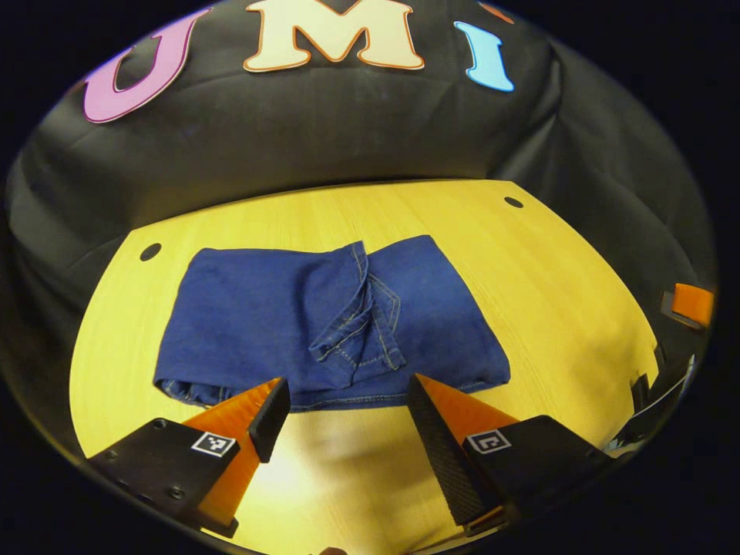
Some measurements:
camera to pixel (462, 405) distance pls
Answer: 95 mm
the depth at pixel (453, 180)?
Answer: 466 mm
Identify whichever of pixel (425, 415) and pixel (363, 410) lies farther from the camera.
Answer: pixel (363, 410)
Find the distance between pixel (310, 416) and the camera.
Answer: 168 mm
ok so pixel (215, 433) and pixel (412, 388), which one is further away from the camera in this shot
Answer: pixel (412, 388)
